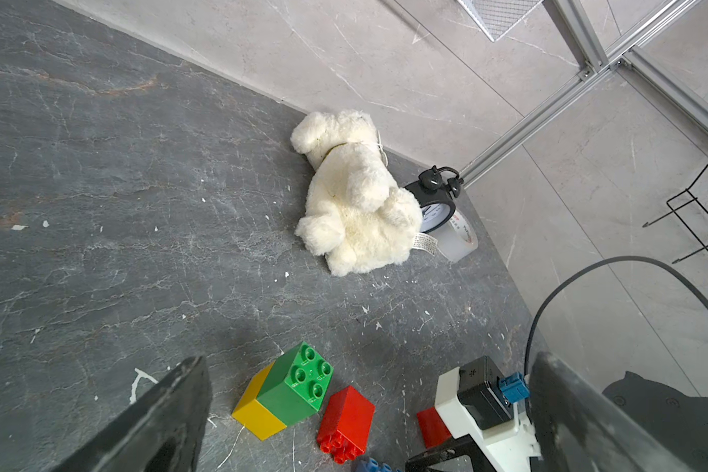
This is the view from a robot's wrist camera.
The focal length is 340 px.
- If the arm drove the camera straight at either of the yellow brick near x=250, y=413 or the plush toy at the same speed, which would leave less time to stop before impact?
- The yellow brick
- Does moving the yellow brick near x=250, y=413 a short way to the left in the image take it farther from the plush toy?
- Yes
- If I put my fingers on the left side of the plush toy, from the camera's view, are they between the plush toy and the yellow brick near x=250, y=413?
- Yes
